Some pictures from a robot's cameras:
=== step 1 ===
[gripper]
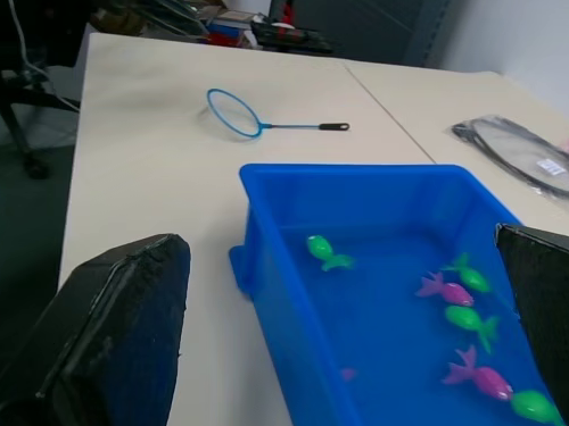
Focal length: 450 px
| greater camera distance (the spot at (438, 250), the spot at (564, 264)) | the spot at (438, 250) |
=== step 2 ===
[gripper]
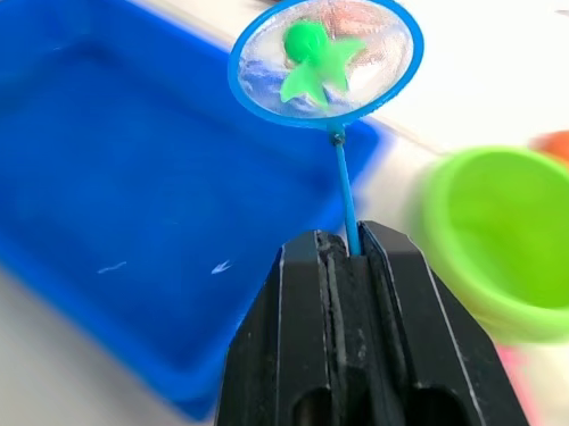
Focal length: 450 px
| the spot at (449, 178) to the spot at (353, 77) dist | 106 mm |
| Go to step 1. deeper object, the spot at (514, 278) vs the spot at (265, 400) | the spot at (265, 400) |
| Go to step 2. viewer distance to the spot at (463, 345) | 60 mm |
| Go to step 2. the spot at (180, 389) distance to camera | 193 mm |
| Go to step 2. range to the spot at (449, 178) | 246 mm |
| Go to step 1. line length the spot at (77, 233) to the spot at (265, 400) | 191 mm |
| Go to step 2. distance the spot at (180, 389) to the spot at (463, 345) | 160 mm |
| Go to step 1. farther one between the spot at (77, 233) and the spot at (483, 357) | the spot at (77, 233) |
